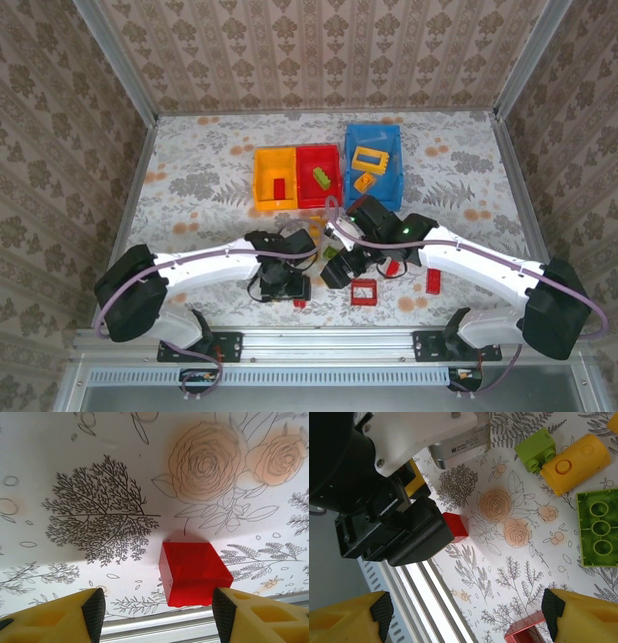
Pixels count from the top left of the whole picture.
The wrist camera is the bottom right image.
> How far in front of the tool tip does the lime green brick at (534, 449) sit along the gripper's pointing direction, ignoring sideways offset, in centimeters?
The approach-axis offset between the TCP and the lime green brick at (534, 449) is 11.5 cm.
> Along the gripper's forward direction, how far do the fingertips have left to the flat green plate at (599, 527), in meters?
Ignoring sideways offset, the flat green plate at (599, 527) is ahead of the fingertips along the approach axis by 0.072 m.
